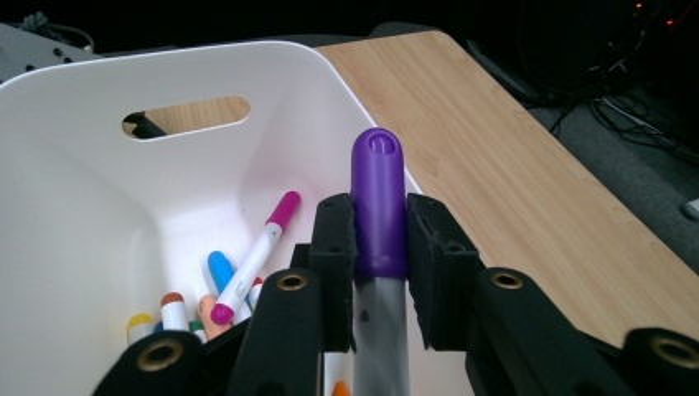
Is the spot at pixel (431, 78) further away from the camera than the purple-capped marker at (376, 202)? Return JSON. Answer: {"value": true}
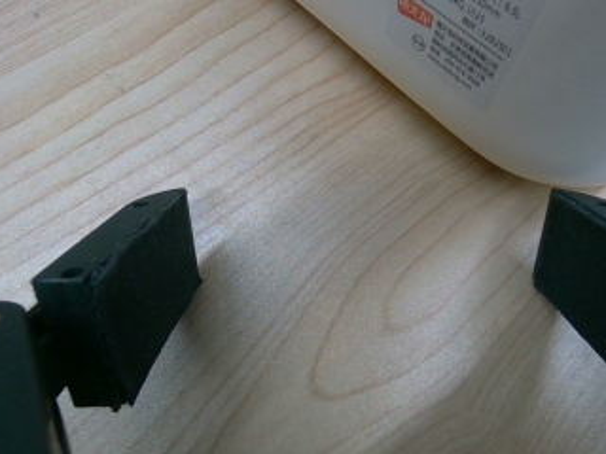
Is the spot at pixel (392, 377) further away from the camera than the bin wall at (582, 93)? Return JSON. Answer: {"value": true}
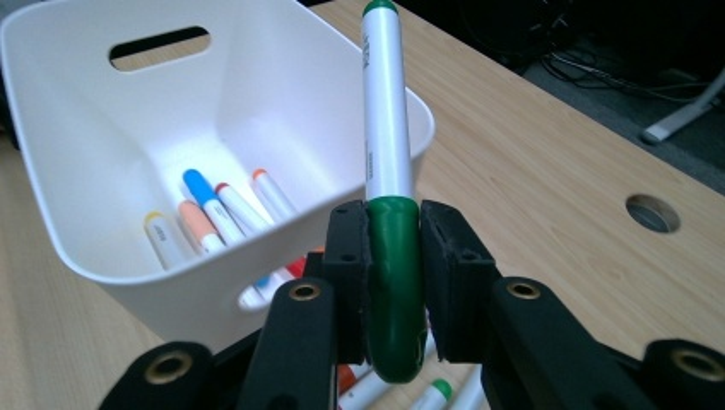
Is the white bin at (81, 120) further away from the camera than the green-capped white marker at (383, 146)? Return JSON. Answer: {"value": true}
